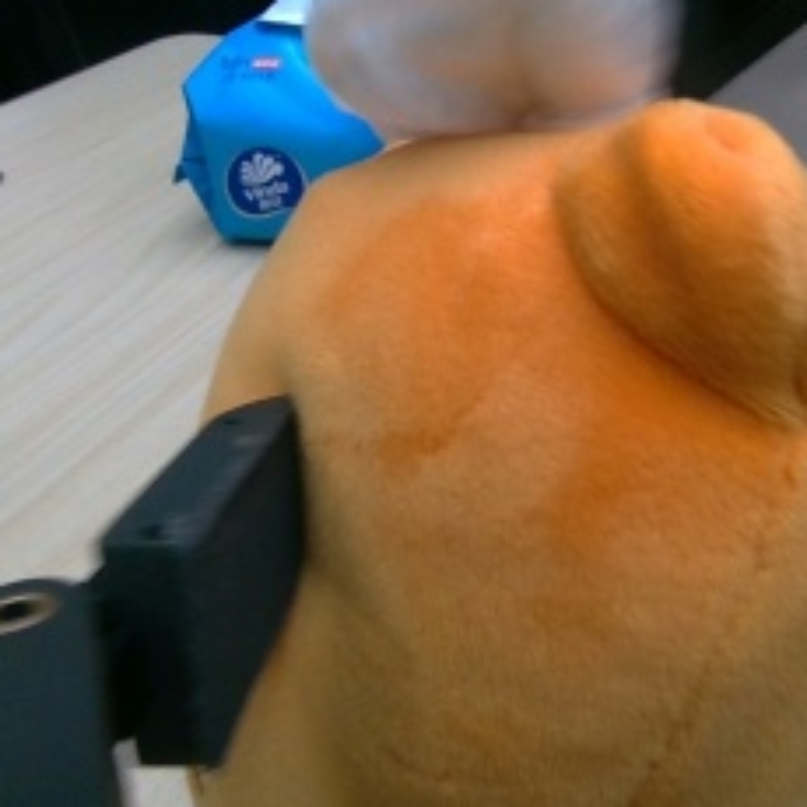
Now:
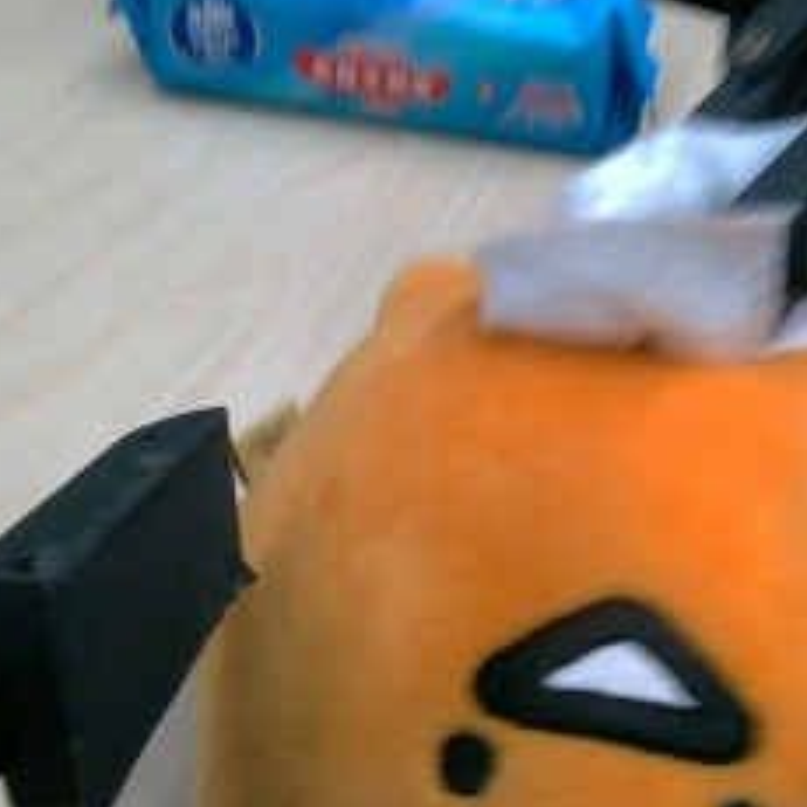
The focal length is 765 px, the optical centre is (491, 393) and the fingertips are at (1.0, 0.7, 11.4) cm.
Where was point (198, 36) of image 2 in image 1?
[251, 187]
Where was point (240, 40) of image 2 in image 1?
[288, 187]
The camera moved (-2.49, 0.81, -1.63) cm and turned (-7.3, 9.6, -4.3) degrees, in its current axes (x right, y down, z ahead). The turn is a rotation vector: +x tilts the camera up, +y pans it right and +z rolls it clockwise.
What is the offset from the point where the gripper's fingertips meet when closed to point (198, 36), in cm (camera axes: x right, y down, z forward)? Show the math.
In image 1: (251, 187)
Lens distortion: small
Corrected for the turn = (251, 187) rotated by (7.3, -9.6, 4.3) degrees = (108, 34)
Disparity in x = 108 - 198 = -90 px
Pixels from centre = 108 - 491 = -383 px
Depth = (focal length * move right - pixels from centre * move ahead) / disparity = (765 * (-2.49) - (-383) * (-1.63)) / (-90) = (-1904.85 - 624.29) / (-90) = -2529.14 / (-90) = 28.1 cm
Right of the camera ~ -10.8 cm
Down from the camera ~ -13.2 cm
Offset = (right, down, depth) - fingertips = (-10.8, -13.2, 28.1) - (1.0, 0.7, 11.4) = (-11.8, -13.9, 16.7) cm
Would closing now pinch that exact spot? no
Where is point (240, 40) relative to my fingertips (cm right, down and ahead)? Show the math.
In image 1: (288, 187)
Lens distortion: small
Corrected for the turn = (288, 187) rotated by (7.3, -9.6, 4.3) degrees = (152, 40)
Disparity in x = 152 - 240 = -88 px
Pixels from centre = 152 - 491 = -339 px
Depth = (focal length * move right - pixels from centre * move ahead) / disparity = (765 * (-2.49) - (-339) * (-1.63)) / (-88) = (-1904.85 - 552.57) / (-88) = -2457.42 / (-88) = 27.9 cm
Right of the camera ~ -9.2 cm
Down from the camera ~ -13.0 cm
Offset = (right, down, depth) - fingertips = (-9.2, -13.0, 27.9) - (1.0, 0.7, 11.4) = (-10.2, -13.7, 16.5) cm
Would closing now pinch that exact spot? no
